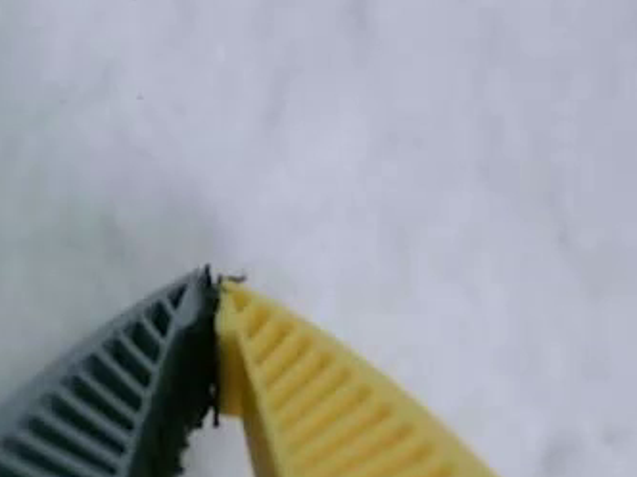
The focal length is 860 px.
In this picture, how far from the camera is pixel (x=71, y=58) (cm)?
Approximately 14.2 centimetres.

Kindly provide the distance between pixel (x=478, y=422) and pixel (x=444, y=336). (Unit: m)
Approximately 0.014 metres.

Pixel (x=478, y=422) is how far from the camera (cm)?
Approximately 13.8 centimetres.

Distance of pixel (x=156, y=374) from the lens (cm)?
Approximately 10.6 centimetres.

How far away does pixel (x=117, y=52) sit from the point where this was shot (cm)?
Approximately 14.2 centimetres.

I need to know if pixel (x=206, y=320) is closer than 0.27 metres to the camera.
Yes.

